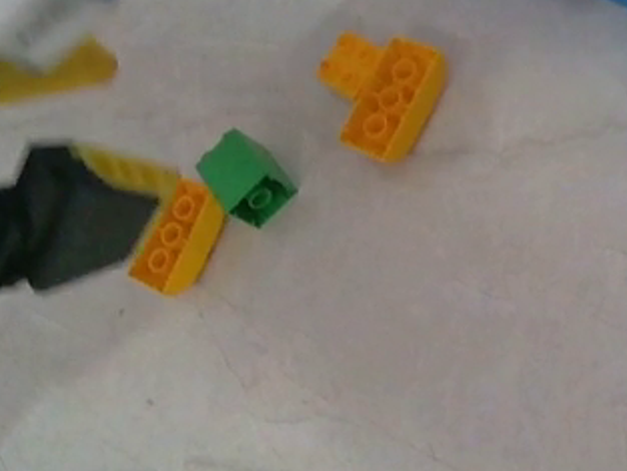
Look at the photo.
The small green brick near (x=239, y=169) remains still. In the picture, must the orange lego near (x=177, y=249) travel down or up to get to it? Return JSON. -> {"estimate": "up"}
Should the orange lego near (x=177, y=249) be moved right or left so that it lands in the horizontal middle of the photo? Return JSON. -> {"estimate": "right"}
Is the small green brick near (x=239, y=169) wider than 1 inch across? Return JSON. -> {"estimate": true}
